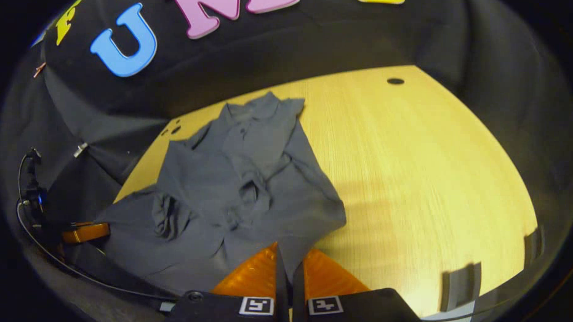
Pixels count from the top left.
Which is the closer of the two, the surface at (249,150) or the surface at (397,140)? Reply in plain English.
The surface at (397,140) is closer.
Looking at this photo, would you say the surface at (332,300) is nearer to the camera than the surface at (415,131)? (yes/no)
yes
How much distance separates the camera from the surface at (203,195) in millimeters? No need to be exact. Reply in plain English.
377 millimeters.
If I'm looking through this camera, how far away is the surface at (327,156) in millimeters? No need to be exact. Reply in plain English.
The camera is 383 millimeters from the surface at (327,156).
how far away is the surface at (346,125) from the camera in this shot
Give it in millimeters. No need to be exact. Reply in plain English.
Maybe 430 millimeters.
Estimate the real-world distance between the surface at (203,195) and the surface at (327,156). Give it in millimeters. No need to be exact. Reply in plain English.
Approximately 268 millimeters.
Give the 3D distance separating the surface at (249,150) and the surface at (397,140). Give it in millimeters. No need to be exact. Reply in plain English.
About 321 millimeters apart.
